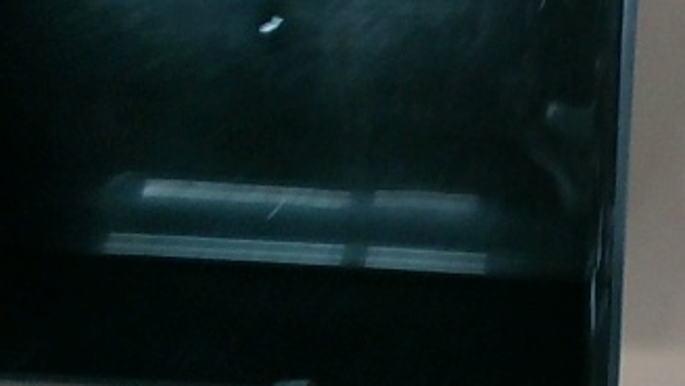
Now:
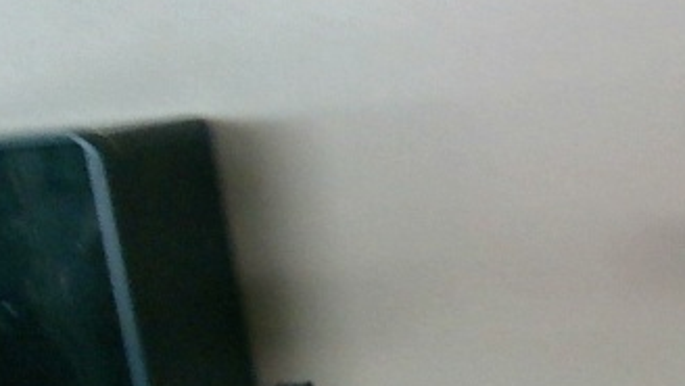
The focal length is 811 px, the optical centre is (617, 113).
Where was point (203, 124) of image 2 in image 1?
out of view
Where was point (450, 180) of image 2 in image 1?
out of view
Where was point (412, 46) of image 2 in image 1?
out of view
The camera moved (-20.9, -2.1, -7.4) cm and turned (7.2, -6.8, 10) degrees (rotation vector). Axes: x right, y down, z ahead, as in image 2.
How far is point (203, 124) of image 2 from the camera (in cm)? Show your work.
Same point in image 1: out of view, so can't triangulate
Depth: about 46.8 cm
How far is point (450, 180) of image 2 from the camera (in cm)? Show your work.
Same point in image 1: out of view, so can't triangulate
Depth: about 46.0 cm
